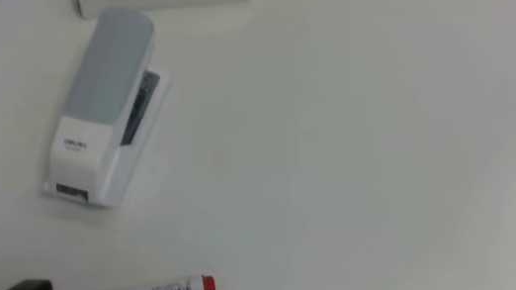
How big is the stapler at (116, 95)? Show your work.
Real size ≈ 14.1 cm
Edge pixels: (73, 200), (148, 19)
Size in the image = √((148 − 73)² + (200 − 19)²) = 196 px
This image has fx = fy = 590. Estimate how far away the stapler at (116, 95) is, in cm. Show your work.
Distance from the camera = focal length × real size ÷ size in the image = 590 × 14.1 ÷ 196 = 42.4 cm
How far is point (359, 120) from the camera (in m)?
0.515
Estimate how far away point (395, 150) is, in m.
0.502
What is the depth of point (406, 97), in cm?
53.4
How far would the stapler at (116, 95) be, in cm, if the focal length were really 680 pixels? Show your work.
Distance from the camera = focal length × real size ÷ size in the image = 680 × 14.1 ÷ 196 = 48.9 cm
